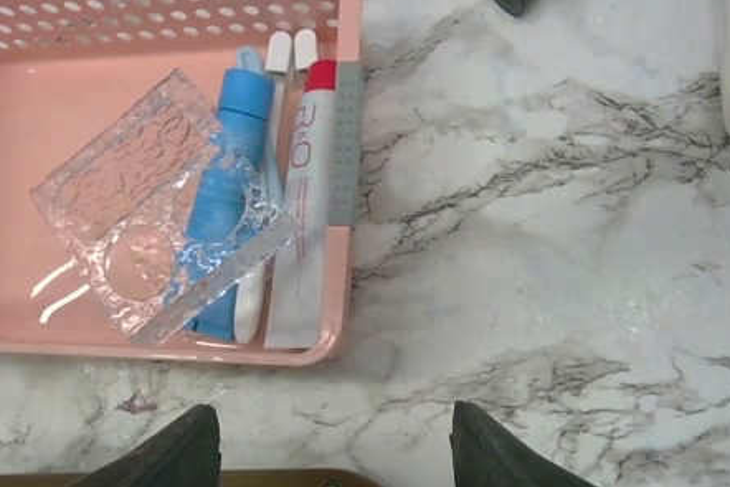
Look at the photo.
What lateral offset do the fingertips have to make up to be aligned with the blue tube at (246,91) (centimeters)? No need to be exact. The left/right displacement of the blue tube at (246,91) relative to the tool tip is 5 cm left.
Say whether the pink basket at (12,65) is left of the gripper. yes
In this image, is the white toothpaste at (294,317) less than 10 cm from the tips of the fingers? no
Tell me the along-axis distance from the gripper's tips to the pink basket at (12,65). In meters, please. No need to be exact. The axial distance from the jaws to the pink basket at (12,65) is 0.34 m.
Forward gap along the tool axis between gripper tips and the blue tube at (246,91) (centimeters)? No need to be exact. Moving straight along its axis, the tool tip reaches the level of the blue tube at (246,91) after 25 cm.
